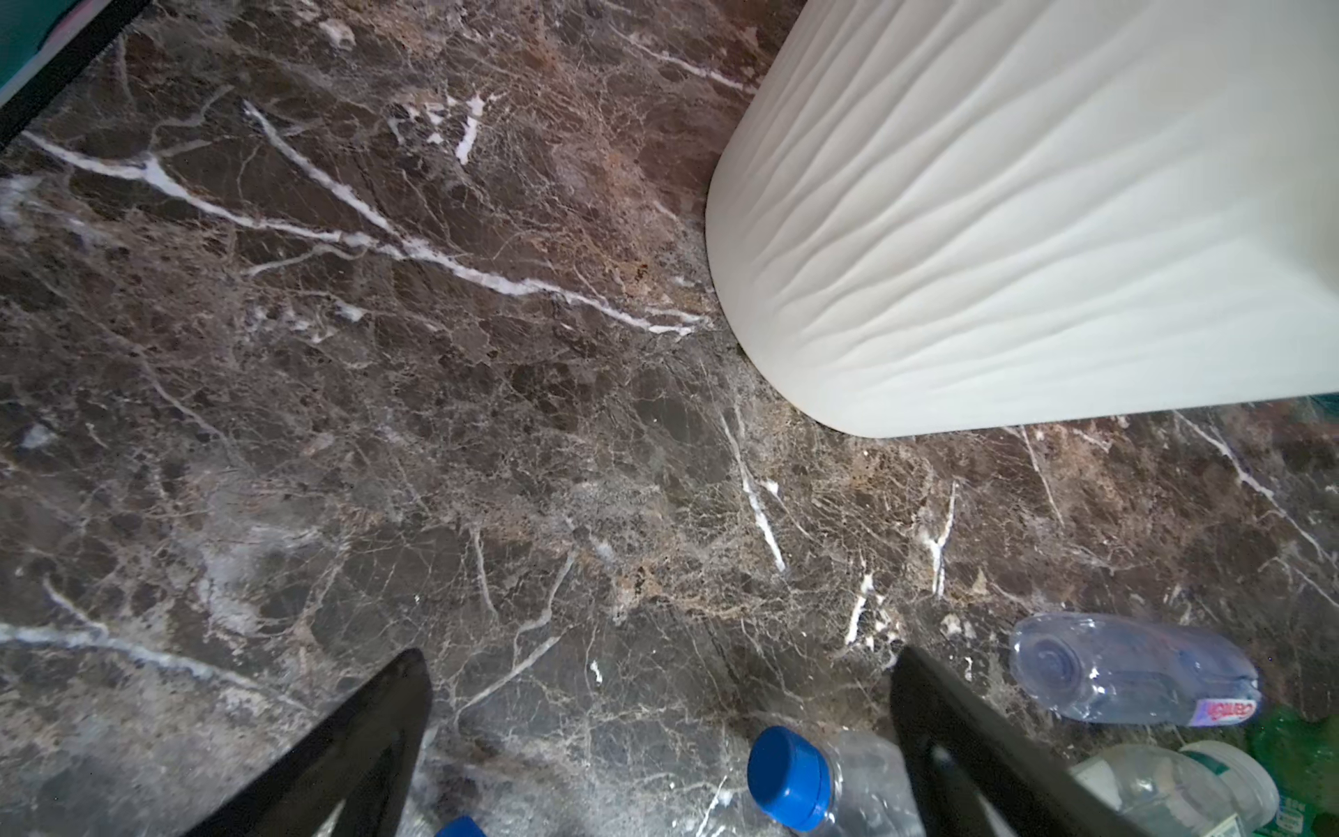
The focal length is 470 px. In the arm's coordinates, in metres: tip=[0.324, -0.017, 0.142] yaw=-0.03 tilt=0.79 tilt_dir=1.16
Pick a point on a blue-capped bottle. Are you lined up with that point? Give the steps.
Blue-capped bottle: pixel (811, 800)
Where the gripper would land, going straight down: (549, 599)
Offset right in the image ≈ 0.099 m
Offset up in the image ≈ -0.071 m
Image right, in the arm's axes = (cos(yaw), sin(yaw)) = (cos(-0.03), sin(-0.03)) = (1.000, -0.030)
Image up, in the arm's axes = (-sin(yaw), cos(yaw)) = (0.030, 1.000)
Move = offset right × image right + offset up × image up = 0.099 × (1.000, -0.030) + (-0.071) × (0.030, 1.000) = (0.097, -0.074) m
Goal = tip + move = (0.324, -0.017) + (0.097, -0.074) = (0.421, -0.091) m
Distance to move = √(0.097² + (-0.074)²) = 0.122 m
Lined up (within 0.02 m)? 0.122 ≥ 0.02, so no
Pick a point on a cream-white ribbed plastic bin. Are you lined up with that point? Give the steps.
Cream-white ribbed plastic bin: pixel (1025, 199)
Where the gripper would land, going straight down: (549, 599)
Offset right in the image ≈ 0.096 m
Offset up in the image ≈ 0.106 m
Image right, in the arm's axes = (cos(yaw), sin(yaw)) = (cos(-0.03), sin(-0.03)) = (1.000, -0.030)
Image up, in the arm's axes = (-sin(yaw), cos(yaw)) = (0.030, 1.000)
Move = offset right × image right + offset up × image up = 0.096 × (1.000, -0.030) + 0.106 × (0.030, 1.000) = (0.099, 0.103) m
Goal = tip + move = (0.324, -0.017) + (0.099, 0.103) = (0.423, 0.086) m
Distance to move = √(0.099² + 0.103²) = 0.143 m
Lined up (within 0.02 m)? 0.143 ≥ 0.02, so no
